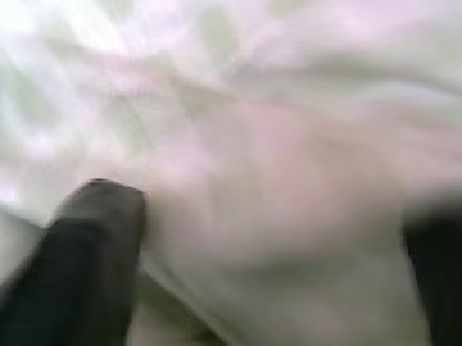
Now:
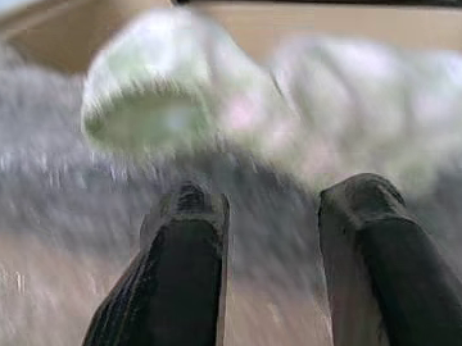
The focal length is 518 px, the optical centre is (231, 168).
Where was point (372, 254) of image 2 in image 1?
on the gripper
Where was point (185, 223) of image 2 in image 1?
on the gripper
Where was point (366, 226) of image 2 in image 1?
on the gripper
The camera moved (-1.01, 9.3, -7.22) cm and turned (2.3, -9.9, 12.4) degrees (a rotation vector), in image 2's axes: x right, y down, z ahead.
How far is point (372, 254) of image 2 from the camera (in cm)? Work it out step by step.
Match in image 1: it moves with the camera, so can't triangulate
Depth ≈ 6.9 cm
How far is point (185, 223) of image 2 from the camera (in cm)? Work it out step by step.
Match in image 1: it moves with the camera, so can't triangulate
Depth ≈ 7.6 cm
